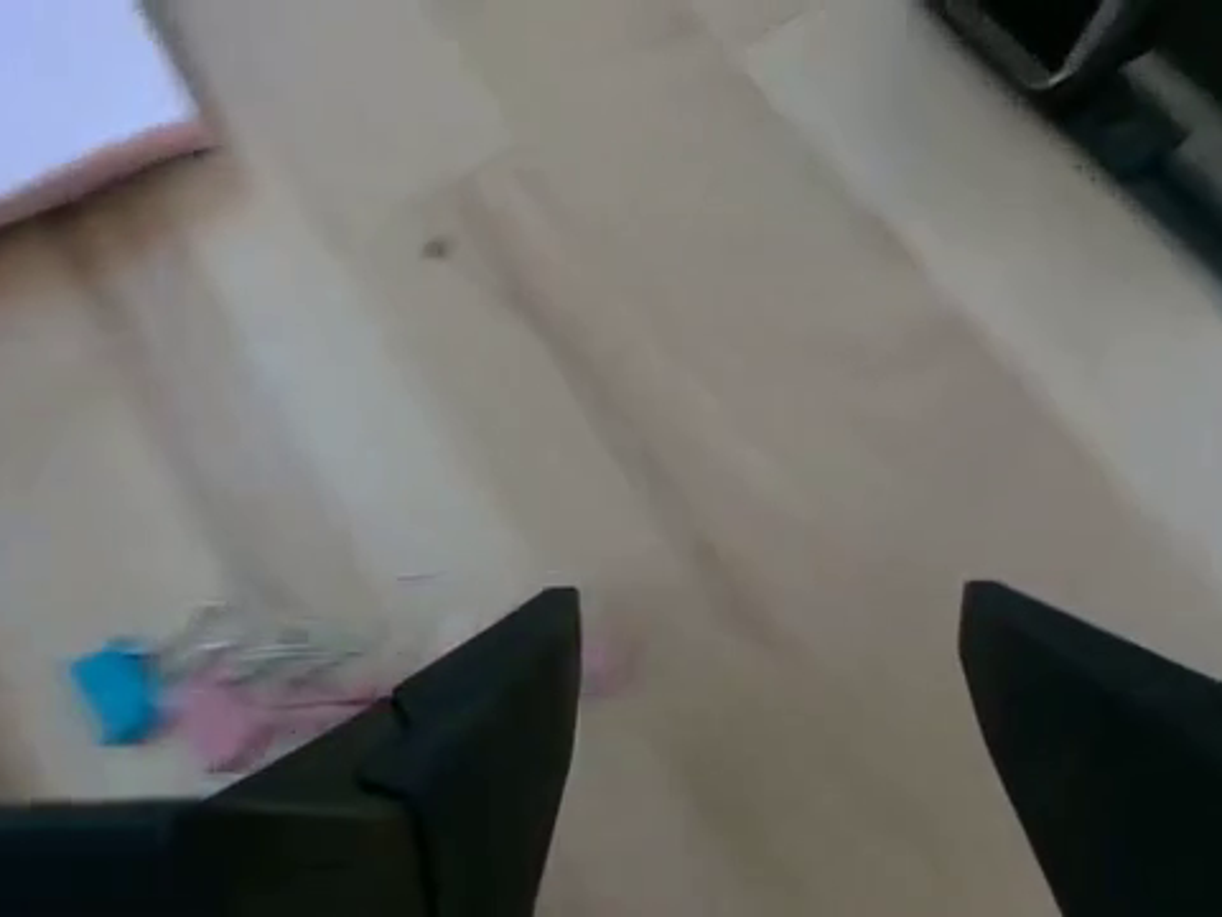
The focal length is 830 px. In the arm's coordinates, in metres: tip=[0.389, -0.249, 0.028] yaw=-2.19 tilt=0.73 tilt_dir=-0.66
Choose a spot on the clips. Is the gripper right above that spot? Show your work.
Clips: at (202, 701)
Going straight down, the gripper lands at: (744, 650)
Error right in the image ≈ -0.090 m
Error up in the image ≈ -0.009 m
Image right, in the arm's axes = (cos(yaw), sin(yaw)) = (cos(-2.19), sin(-2.19)) = (-0.580, -0.814)
Image up, in the arm's axes = (-sin(yaw), cos(yaw)) = (0.814, -0.580)
Move = error right · image right + error up · image up = -0.090 · (-0.580, -0.814) + (-0.009) · (0.814, -0.580) = (0.045, 0.078) m
Target = tip + move = (0.389, -0.249) + (0.045, 0.078) = (0.434, -0.171) m
Length of the move = √(0.045² + 0.078²) = 0.090 m
Lined up (within 0.02 m)? 0.090 ≥ 0.02, so no
